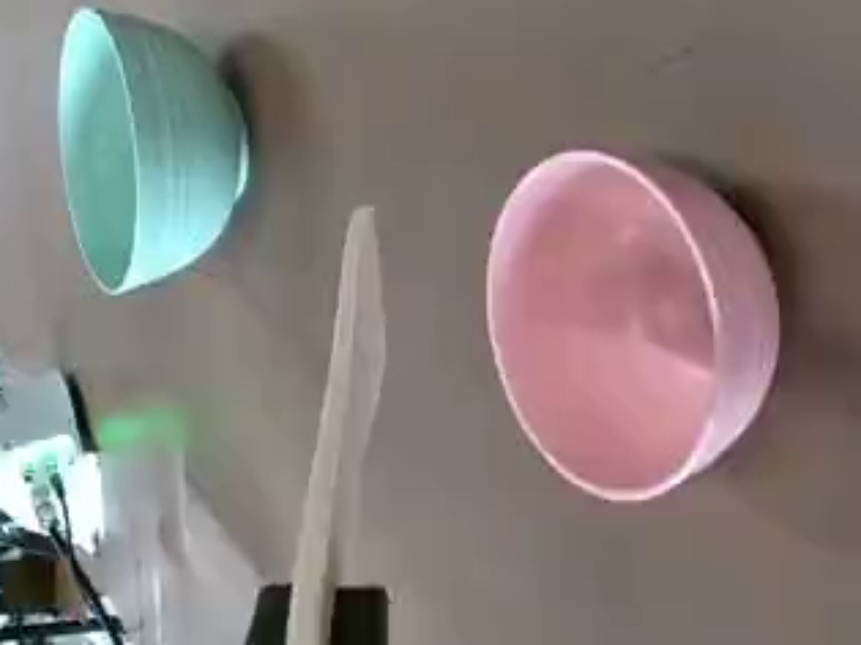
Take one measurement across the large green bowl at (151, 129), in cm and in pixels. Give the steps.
Physical size ≈ 16.8 cm
Edge pixels: (143, 23), (164, 276)
Apparent size = √((164 - 143)² + (276 - 23)²) = 254 px
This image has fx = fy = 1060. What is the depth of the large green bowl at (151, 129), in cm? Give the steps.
Distance = focal length · physical size / apparent size = 1060 · 16.8 / 254 = 70.1 cm
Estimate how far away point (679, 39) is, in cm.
38.6
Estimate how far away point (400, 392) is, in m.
0.60
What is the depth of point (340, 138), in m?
0.63
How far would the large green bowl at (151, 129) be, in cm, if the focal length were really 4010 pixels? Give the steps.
Distance = focal length · physical size / apparent size = 4010 · 16.8 / 254 = 265.2 cm
